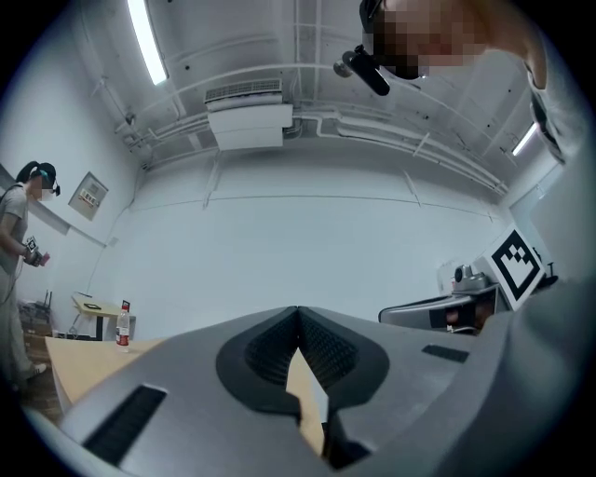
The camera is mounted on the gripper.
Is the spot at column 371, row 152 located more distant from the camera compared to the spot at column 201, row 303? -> Yes
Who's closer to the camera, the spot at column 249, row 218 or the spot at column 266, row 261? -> Should be the spot at column 266, row 261.
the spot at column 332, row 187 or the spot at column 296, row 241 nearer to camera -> That's the spot at column 296, row 241.
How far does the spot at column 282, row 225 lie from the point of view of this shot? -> About 135 centimetres.
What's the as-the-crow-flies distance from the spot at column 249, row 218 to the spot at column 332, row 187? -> roughly 103 centimetres
